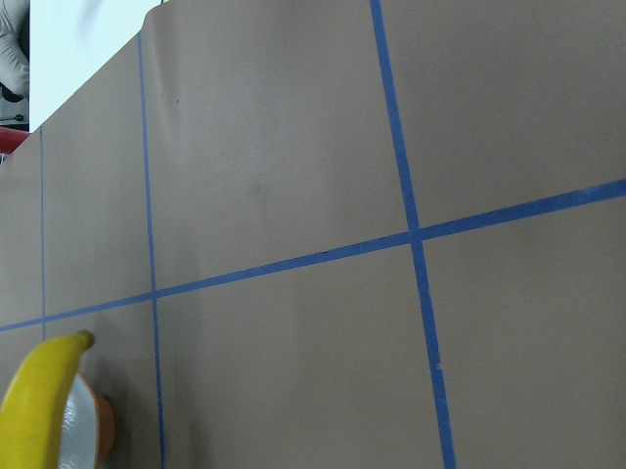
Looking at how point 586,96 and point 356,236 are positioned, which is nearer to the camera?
point 586,96

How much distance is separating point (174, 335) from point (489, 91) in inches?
18.14

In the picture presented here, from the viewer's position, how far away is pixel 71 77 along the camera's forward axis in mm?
1113

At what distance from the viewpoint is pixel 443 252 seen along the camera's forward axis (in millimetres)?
349

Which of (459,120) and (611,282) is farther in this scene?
(459,120)

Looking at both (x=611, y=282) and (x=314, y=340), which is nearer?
(x=611, y=282)

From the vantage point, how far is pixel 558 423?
0.956ft

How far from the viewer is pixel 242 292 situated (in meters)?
0.50

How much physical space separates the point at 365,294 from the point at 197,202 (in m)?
0.27

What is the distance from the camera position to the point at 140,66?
0.67m

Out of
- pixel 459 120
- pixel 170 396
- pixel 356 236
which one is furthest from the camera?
pixel 170 396

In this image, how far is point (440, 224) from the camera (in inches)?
13.85

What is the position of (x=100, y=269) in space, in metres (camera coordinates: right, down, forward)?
(-0.343, 0.058, 0.727)

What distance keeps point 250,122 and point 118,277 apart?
1.135ft

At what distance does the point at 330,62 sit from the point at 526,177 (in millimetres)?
218

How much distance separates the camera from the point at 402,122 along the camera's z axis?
14.91 inches

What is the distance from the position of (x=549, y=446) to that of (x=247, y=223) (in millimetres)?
341

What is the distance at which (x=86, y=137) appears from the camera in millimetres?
786

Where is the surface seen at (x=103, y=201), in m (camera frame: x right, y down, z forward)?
(-0.341, -0.051, 0.732)

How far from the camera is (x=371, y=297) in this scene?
0.39 m

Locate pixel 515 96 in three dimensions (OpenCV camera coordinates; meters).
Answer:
(0.144, -0.097, 0.320)

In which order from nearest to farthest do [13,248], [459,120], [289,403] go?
[459,120] → [289,403] → [13,248]

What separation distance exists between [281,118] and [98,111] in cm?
44.7
